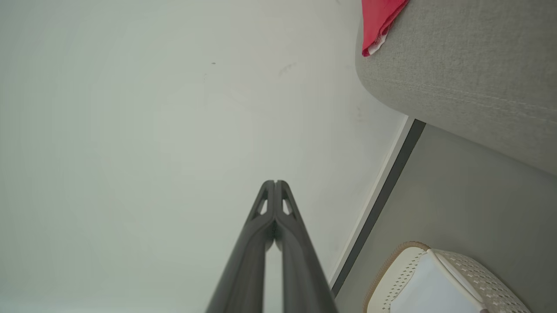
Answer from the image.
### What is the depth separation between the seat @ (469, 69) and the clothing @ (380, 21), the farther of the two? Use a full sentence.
The depth gap between the seat @ (469, 69) and the farther clothing @ (380, 21) is 0.084 m.

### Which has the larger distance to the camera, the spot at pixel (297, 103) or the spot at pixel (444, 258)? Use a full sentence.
Comparing the spot at pixel (444, 258) and the spot at pixel (297, 103), the more distant object is the spot at pixel (297, 103).

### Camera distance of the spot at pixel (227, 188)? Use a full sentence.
Relative to the camera, the spot at pixel (227, 188) sits at a depth of 0.640 m.

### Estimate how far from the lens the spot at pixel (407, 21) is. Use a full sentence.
The estimated depth of the spot at pixel (407, 21) from the camera is 0.227 m.

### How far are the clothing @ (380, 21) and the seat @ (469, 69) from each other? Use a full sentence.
Taking depth into account, the clothing @ (380, 21) and the seat @ (469, 69) are 0.134 m apart.

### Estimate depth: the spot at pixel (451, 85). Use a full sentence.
In this image, the depth of the spot at pixel (451, 85) is roughly 0.190 m.

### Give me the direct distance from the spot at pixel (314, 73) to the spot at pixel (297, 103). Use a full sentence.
Measured in 3D, the distance from the spot at pixel (314, 73) to the spot at pixel (297, 103) is 0.081 m.

